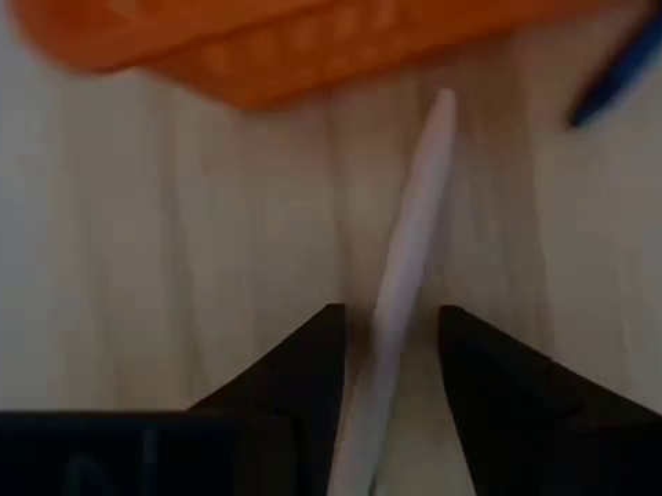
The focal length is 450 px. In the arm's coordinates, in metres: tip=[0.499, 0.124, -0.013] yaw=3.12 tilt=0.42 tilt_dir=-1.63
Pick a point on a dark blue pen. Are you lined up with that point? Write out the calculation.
Dark blue pen: at (632, 62)
Where the gripper would land: (400, 329)
Error right in the picture: about 0.053 m
Error up in the picture: about 0.061 m
Picture right, in the arm's axes = (cos(yaw), sin(yaw)) = (cos(3.12), sin(3.12)) = (-1.000, 0.022)
Picture up, in the arm's axes = (-sin(yaw), cos(yaw)) = (-0.022, -1.000)
Move = error right * picture right + error up * picture up = 0.053 * (-1.000, 0.022) + 0.061 * (-0.022, -1.000) = (-0.054, -0.060) m
Target = tip + move = (0.499, 0.124) + (-0.054, -0.060) = (0.445, 0.064) m
Length of the move = sqrt((-0.054)^2 + (-0.060)^2) = 0.081 m
Lined up (within 0.02 m)? 0.081 >= 0.02, so no
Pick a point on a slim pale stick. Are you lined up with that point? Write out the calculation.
Slim pale stick: at (400, 281)
Where the gripper would land: (400, 329)
Error right in the picture: about -0.001 m
Error up in the picture: about 0.012 m
Picture right, in the arm's axes = (cos(yaw), sin(yaw)) = (cos(3.12), sin(3.12)) = (-1.000, 0.022)
Picture up, in the arm's axes = (-sin(yaw), cos(yaw)) = (-0.022, -1.000)
Move = error right * picture right + error up * picture up = -0.001 * (-1.000, 0.022) + 0.012 * (-0.022, -1.000) = (0.001, -0.012) m
Target = tip + move = (0.499, 0.124) + (0.001, -0.012) = (0.500, 0.112) m
Length of the move = sqrt(0.001^2 + (-0.012)^2) = 0.012 m
Lined up (within 0.02 m)? 0.012 < 0.02, so yes
